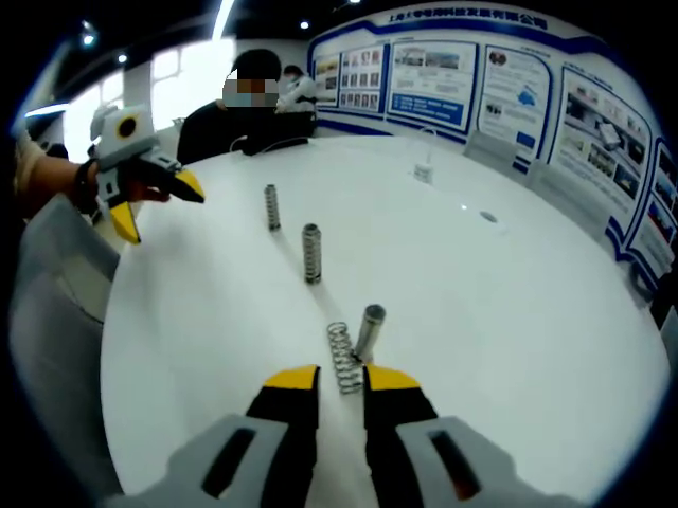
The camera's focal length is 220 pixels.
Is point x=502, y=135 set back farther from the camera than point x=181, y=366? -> yes
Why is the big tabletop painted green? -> It's white, not green.
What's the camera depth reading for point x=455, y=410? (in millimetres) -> 115
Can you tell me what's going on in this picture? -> A gripper with yellow fingertips reaches over a white table holding metal springs and pins, with another gripper at the left, people in the background and display panels along the wall.
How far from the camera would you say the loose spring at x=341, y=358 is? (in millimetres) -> 145
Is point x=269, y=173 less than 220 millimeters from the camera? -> no
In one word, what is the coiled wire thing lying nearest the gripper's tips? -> Spring
